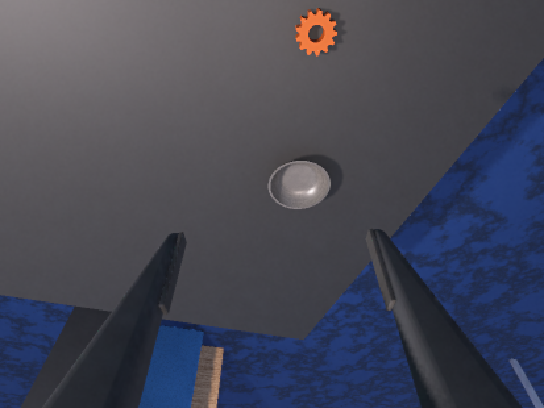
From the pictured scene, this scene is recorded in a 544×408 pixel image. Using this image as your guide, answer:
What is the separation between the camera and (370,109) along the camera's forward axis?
14.20 inches

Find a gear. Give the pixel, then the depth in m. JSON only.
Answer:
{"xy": [308, 24], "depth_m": 0.289}

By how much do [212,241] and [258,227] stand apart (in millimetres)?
86

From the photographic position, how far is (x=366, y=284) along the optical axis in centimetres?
183.1

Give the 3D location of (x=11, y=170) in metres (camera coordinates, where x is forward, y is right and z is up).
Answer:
(0.420, -0.355, 0.046)

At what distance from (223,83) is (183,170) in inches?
5.40

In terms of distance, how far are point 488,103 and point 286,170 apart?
0.25 m

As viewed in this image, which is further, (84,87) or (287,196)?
(287,196)

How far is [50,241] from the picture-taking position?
518 millimetres

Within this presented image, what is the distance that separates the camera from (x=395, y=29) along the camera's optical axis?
0.993ft

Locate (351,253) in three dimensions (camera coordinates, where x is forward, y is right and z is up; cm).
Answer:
(54.0, 13.9, -8.6)

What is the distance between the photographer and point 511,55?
1.048 ft

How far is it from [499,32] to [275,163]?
0.28 m

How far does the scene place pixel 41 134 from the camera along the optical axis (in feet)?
1.26

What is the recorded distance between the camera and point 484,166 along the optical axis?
4.131 feet

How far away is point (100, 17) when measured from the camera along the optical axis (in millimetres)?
297

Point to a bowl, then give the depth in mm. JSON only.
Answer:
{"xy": [299, 184], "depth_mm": 432}
